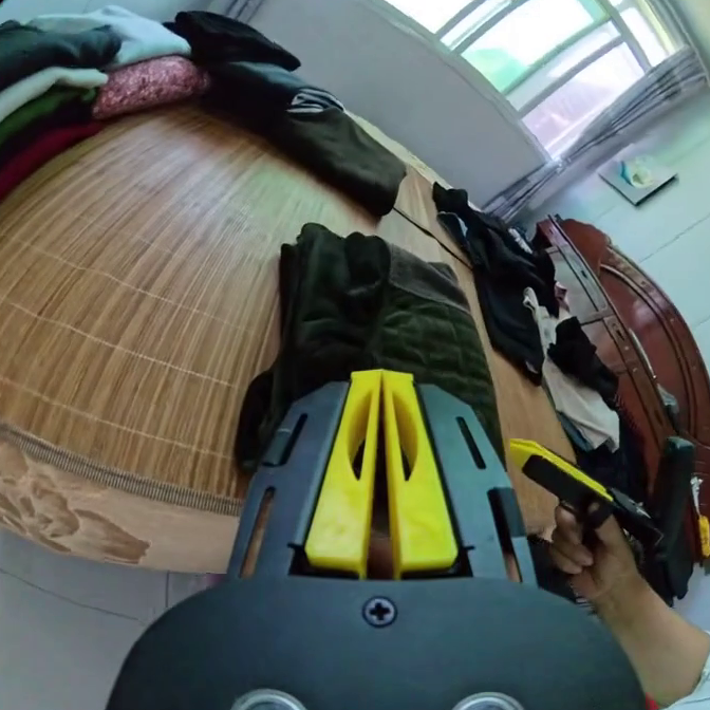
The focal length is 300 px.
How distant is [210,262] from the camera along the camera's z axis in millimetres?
379

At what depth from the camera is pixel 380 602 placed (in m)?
0.045

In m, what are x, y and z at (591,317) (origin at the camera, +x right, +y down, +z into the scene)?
(1.498, -0.271, 1.530)

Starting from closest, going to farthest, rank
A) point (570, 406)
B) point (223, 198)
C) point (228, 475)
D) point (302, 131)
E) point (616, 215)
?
point (228, 475), point (223, 198), point (302, 131), point (570, 406), point (616, 215)

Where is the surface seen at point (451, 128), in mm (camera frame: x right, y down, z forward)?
(764, -1926, 2023)

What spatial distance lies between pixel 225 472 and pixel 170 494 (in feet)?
0.190

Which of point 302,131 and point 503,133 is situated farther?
point 503,133

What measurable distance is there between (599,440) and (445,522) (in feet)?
3.758

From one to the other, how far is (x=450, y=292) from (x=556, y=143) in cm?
305.0

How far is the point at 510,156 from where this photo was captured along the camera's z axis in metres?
2.154

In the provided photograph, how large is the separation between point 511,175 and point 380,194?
8.088 feet

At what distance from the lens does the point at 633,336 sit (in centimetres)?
128.7

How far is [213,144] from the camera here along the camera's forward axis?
1.707 ft

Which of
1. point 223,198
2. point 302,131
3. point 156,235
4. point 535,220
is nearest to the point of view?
point 156,235

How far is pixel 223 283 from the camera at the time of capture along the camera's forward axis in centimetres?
37.4

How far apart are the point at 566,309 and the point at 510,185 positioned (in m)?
1.552

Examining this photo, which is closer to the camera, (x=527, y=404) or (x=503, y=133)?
(x=527, y=404)

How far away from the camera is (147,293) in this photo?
0.994 ft

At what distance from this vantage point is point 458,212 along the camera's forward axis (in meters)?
1.128

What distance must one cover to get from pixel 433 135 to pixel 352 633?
2.874m

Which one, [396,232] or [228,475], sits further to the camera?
[396,232]

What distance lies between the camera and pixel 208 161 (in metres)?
0.485

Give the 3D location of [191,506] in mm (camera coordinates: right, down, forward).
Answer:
(-151, 133, 226)
